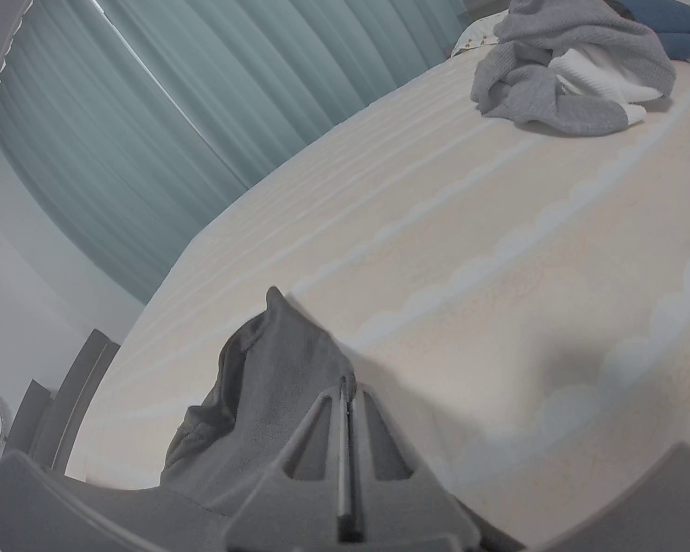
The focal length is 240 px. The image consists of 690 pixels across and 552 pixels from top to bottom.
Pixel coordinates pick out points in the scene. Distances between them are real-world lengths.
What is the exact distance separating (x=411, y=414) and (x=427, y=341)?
0.04 m

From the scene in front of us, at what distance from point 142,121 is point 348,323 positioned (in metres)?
1.75

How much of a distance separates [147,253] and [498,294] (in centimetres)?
224.8

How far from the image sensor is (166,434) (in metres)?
0.17

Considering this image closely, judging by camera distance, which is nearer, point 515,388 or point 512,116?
point 515,388

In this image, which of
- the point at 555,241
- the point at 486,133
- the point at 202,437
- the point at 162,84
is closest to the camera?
the point at 555,241

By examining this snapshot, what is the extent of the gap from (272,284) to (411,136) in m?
0.27

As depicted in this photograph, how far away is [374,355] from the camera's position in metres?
0.12

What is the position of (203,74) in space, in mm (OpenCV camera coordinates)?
(-748, -1051, 898)

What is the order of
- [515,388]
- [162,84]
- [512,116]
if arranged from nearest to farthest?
[515,388]
[512,116]
[162,84]

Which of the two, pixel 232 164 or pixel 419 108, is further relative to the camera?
pixel 232 164

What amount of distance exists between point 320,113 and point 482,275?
1.32 metres

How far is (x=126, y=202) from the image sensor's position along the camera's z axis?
51.00 inches

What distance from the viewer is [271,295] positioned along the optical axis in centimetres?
19.8

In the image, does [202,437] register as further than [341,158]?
No

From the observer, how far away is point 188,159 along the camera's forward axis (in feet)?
3.88

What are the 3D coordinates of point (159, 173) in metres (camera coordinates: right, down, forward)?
(-1.191, -0.644, 1.211)

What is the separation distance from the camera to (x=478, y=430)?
7.3 cm

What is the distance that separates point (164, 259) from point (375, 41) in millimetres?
2078

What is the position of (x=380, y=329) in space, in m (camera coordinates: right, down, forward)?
(0.020, 0.029, 0.129)

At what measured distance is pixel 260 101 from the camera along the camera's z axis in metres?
1.03

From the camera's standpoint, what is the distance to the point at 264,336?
0.17 m

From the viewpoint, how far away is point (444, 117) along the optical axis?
0.28 meters
